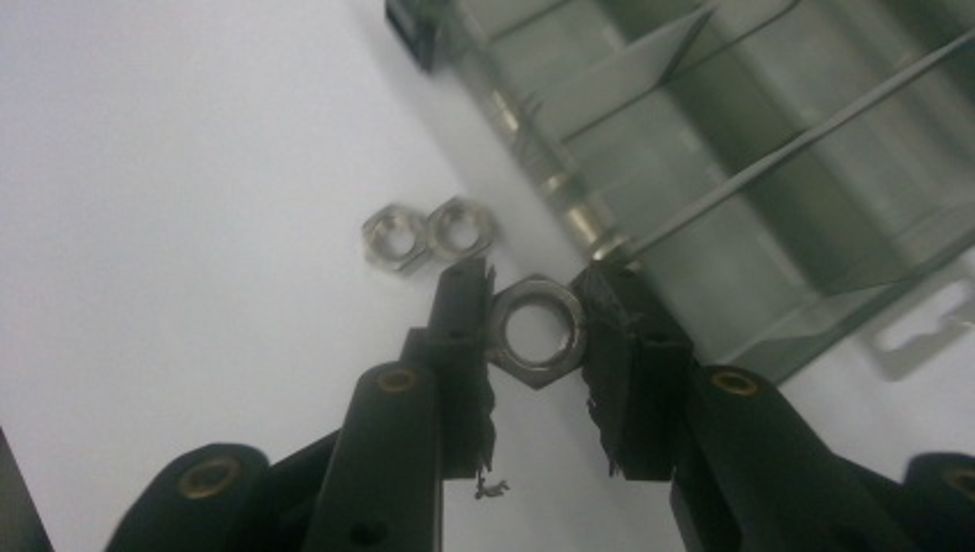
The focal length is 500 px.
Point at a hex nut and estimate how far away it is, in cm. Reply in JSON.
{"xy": [396, 217], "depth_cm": 16.8}
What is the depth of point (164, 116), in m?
0.18
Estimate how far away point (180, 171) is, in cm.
17.6
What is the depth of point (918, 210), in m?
0.18
